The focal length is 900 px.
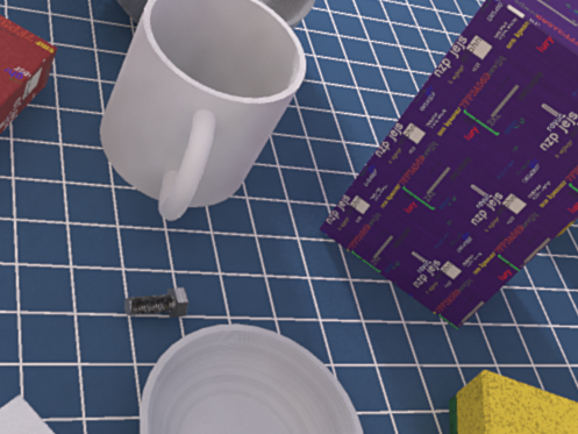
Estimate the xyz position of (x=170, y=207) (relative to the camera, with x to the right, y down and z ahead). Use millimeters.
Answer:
(-51, -4, 383)

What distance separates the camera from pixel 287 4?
52.9 cm

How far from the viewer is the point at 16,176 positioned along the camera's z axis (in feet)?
1.339

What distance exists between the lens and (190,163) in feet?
1.223

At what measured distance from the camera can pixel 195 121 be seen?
382 millimetres

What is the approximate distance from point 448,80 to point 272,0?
0.188 m

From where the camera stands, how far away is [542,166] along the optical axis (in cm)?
38.8

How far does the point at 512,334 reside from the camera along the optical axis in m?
0.478

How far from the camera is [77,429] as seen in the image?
349mm

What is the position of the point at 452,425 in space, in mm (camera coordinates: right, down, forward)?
(75, 95, 421)

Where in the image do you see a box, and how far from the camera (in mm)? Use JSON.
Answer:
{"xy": [511, 136], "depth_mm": 386}

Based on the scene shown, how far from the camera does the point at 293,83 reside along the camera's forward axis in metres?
0.408

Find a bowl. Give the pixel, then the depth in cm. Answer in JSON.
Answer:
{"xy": [250, 428], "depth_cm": 37.6}
